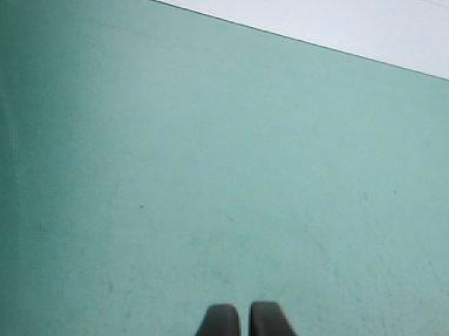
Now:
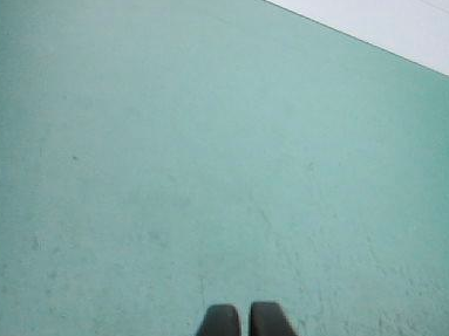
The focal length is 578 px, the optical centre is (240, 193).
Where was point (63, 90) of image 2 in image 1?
[129, 147]
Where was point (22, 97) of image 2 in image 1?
[94, 157]
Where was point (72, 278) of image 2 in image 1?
[144, 316]
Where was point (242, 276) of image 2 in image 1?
[303, 307]
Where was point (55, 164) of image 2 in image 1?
[125, 214]
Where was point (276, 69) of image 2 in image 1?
[325, 106]
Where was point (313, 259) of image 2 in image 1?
[374, 286]
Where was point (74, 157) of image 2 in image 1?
[141, 206]
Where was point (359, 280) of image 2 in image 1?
[423, 305]
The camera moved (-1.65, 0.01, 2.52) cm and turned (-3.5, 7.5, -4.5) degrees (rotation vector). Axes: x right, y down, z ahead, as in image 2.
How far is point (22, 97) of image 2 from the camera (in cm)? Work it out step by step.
Same point in image 1: (94, 157)
Lens distortion: small
Corrected for the turn = (94, 157) rotated by (3.5, -7.5, 4.5) degrees = (14, 104)
Shift in x = 14 - 22 = -8 px, too small to triangulate
Depth ≈ 38.5 cm
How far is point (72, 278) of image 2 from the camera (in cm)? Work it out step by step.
Same point in image 1: (144, 316)
Lens distortion: small
Corrected for the turn = (144, 316) rotated by (3.5, -7.5, 4.5) degrees = (57, 272)
Shift in x = 57 - 72 = -15 px
Pixels from centre = 57 - 240 = -183 px
Depth = (focal length * move right - pixels from centre * move ahead) / shift = (578 * (-1.65) - (-183) * 2.52) / (-15) = (-953.7 - (-461.16)) / (-15) = -492.54 / (-15) = 32.8 cm
